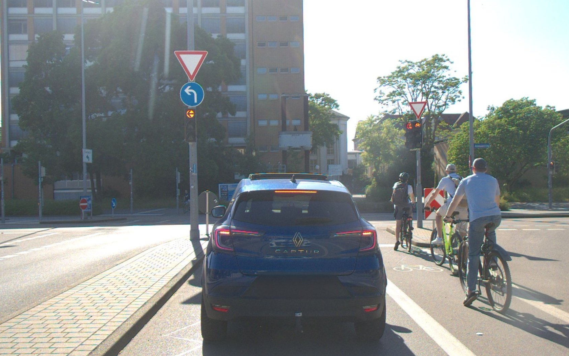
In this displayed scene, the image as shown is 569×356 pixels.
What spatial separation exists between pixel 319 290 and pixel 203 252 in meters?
6.65

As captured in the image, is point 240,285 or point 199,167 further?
point 199,167

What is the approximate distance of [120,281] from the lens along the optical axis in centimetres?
785

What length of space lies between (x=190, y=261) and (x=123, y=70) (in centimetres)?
4329

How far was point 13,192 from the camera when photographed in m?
66.3

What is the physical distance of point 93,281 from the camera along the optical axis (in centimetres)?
789

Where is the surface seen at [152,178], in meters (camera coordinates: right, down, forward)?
(-12.41, 0.03, 51.46)

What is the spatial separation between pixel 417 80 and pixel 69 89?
3970cm

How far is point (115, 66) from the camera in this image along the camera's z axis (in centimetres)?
4939

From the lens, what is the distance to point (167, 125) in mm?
51417

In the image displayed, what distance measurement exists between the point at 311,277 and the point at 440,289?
12.5ft

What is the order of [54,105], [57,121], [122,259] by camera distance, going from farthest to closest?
[54,105]
[57,121]
[122,259]

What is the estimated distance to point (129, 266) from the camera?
9.35 meters

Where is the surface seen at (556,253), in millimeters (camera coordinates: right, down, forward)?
(5915, 1561, 11815)

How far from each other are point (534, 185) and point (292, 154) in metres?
27.9

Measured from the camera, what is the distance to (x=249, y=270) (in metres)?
4.82

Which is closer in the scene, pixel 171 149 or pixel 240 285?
pixel 240 285

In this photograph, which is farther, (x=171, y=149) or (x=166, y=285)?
(x=171, y=149)

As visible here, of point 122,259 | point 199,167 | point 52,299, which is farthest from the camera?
point 199,167

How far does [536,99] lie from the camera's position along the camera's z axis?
47158mm

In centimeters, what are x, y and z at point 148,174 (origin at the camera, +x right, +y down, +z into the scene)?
(-1273, -32, 5128)

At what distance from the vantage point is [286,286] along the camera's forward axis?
4.81 meters

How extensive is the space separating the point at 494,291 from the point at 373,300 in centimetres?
298
